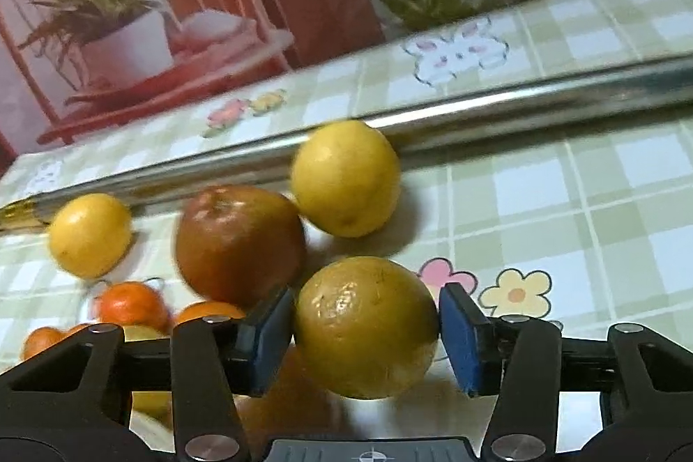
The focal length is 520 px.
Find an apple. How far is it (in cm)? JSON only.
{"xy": [239, 246], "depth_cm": 23.5}
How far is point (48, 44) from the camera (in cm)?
64.7
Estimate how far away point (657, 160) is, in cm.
23.1
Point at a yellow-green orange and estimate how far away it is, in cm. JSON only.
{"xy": [367, 327], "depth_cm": 12.1}
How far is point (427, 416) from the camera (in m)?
0.187
